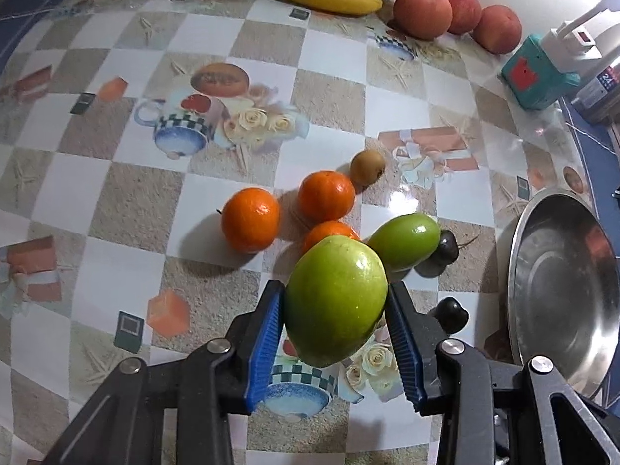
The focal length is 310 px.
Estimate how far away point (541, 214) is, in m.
0.266
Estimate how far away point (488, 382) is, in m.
0.062
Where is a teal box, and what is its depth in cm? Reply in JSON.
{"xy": [535, 82], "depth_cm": 31.2}
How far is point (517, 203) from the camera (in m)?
0.278
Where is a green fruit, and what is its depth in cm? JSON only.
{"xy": [335, 294], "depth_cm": 10.3}
